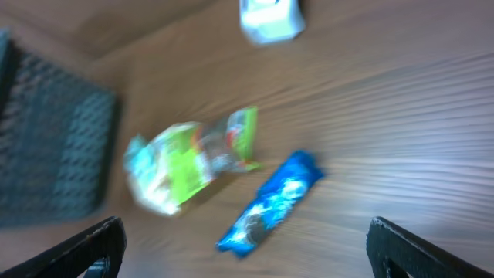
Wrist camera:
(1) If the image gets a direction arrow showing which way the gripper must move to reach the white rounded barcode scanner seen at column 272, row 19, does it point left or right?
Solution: right
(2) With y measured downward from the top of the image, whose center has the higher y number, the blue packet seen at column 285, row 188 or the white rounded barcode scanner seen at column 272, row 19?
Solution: the blue packet
